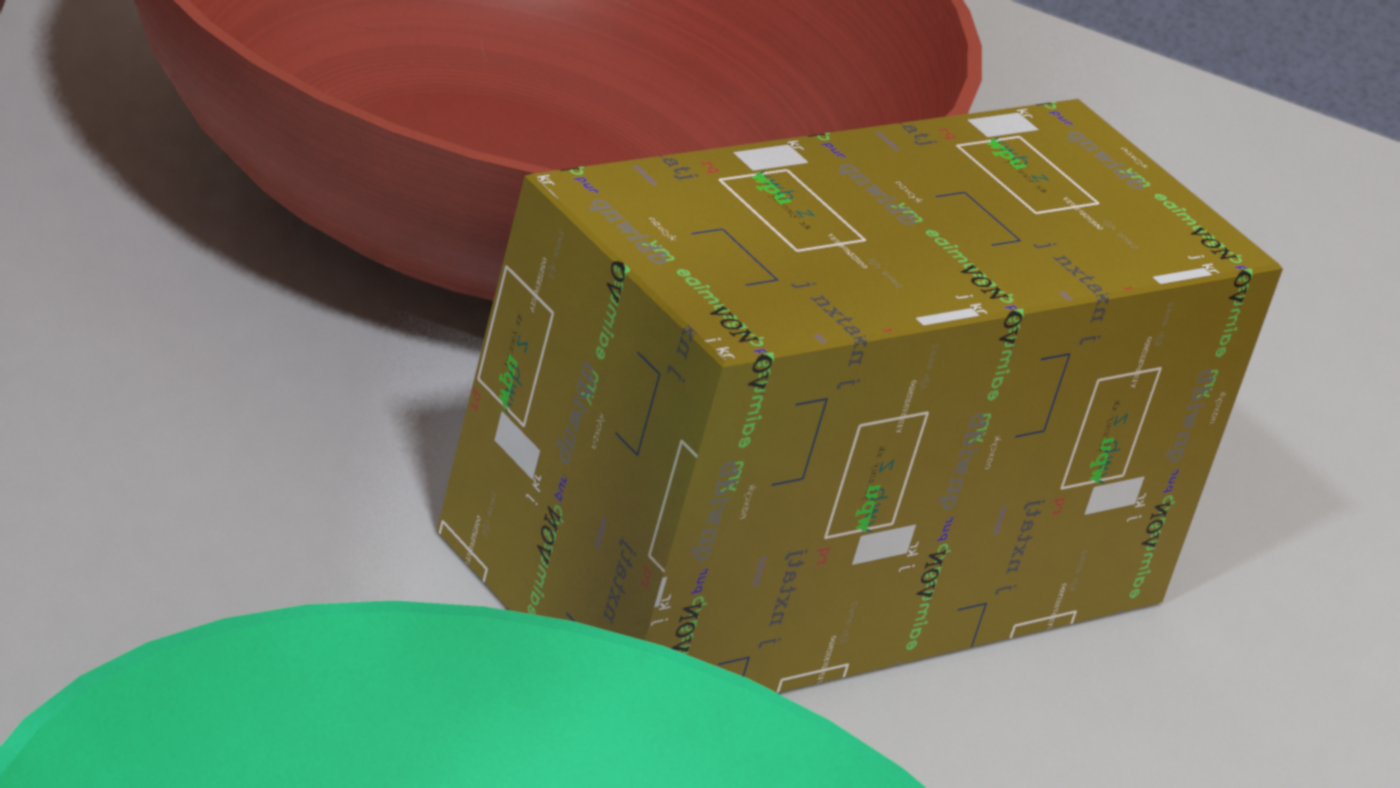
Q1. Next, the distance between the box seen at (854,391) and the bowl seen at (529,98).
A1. roughly 21.0 centimeters

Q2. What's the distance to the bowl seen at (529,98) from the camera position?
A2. roughly 91.2 centimeters

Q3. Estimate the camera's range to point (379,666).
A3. roughly 69.0 centimeters

